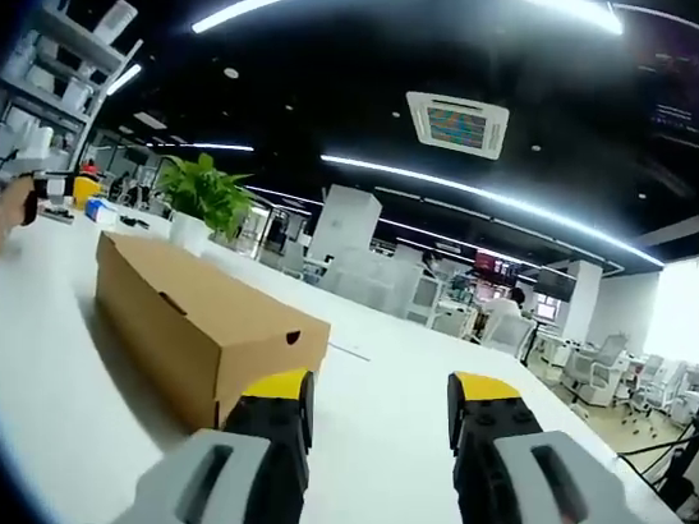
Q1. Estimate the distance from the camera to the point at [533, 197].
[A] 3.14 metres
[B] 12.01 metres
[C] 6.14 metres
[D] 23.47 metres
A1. [A] 3.14 metres

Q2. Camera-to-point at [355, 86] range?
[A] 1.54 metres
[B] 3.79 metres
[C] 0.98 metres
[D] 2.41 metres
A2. [D] 2.41 metres

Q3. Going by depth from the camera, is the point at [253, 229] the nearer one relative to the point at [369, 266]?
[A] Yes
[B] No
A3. [B] No

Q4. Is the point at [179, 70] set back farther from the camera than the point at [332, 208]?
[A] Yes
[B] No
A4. [B] No

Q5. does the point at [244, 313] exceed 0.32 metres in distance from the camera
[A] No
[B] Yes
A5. [A] No

